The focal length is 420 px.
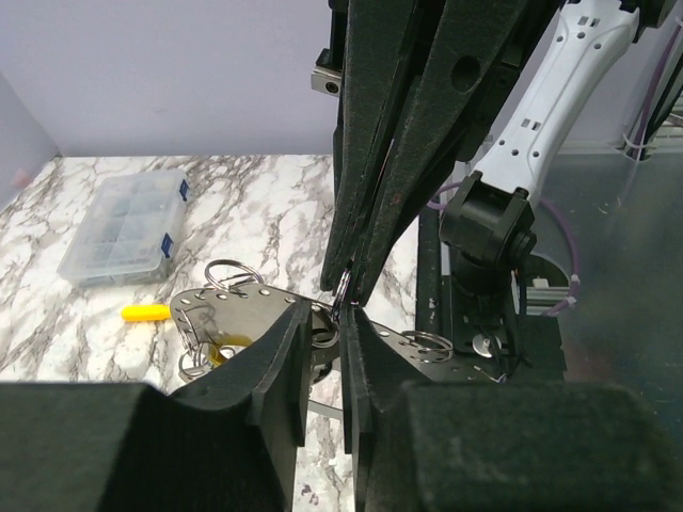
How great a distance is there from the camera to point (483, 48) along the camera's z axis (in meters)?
0.11

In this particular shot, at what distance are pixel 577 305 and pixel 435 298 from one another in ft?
0.53

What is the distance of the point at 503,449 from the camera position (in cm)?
3.1

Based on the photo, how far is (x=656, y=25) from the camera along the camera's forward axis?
37.6 cm

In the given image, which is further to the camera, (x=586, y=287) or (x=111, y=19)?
(x=111, y=19)

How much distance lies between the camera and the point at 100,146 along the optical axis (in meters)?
0.81

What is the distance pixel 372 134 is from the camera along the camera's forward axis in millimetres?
129

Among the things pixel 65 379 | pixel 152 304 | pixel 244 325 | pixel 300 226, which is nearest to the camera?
pixel 244 325

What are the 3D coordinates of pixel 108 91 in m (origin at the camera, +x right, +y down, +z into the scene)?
(-0.413, -0.297, 0.722)

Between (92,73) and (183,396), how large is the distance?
819 mm

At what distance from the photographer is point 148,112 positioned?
0.74m

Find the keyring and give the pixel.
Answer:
(256,273)

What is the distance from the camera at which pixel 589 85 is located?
1.252 feet

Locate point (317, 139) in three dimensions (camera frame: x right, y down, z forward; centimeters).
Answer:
(-4.9, -21.7, 74.3)

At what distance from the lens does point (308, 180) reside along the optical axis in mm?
679

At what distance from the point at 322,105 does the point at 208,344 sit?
1.921 ft

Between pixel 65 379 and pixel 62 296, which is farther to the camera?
pixel 62 296

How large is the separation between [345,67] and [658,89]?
0.65 m
